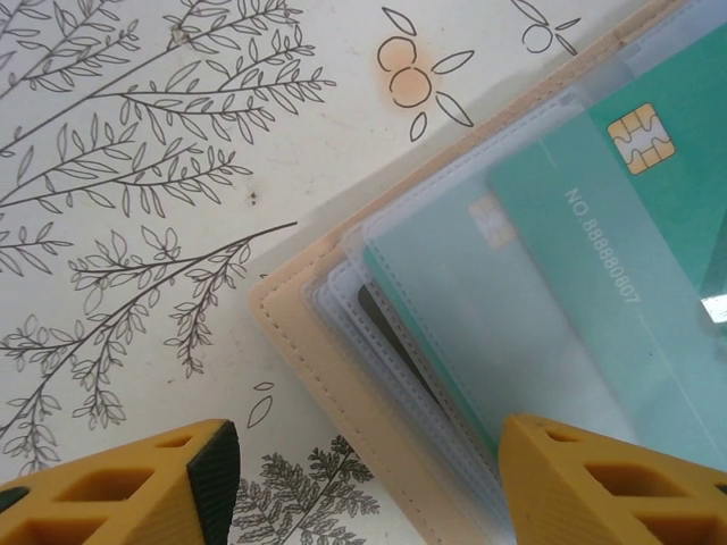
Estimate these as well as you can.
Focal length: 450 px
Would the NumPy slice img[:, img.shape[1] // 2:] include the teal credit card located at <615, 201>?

yes

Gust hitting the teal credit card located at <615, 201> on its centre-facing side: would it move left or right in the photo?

right

